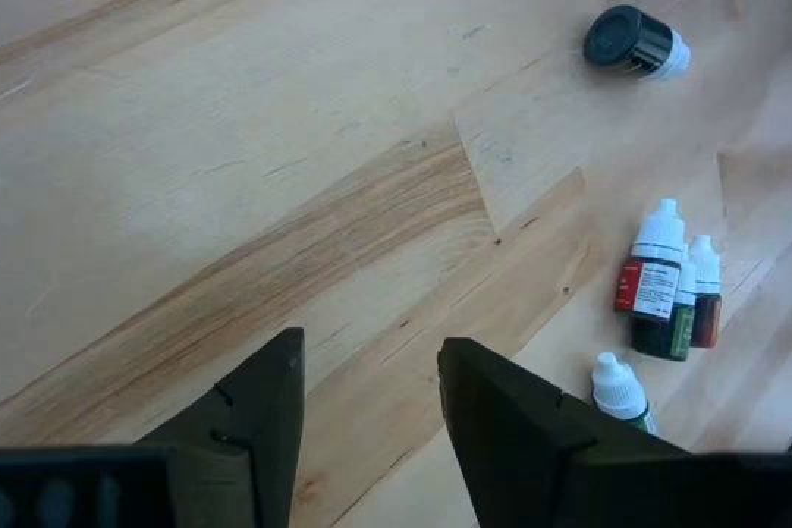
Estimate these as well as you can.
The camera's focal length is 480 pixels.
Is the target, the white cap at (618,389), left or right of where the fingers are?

right

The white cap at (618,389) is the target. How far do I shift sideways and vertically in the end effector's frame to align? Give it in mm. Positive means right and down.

(97, 48)

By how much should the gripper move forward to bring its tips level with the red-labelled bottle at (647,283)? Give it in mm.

71

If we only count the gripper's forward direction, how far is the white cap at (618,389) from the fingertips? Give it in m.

0.056

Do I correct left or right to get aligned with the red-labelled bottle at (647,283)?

right

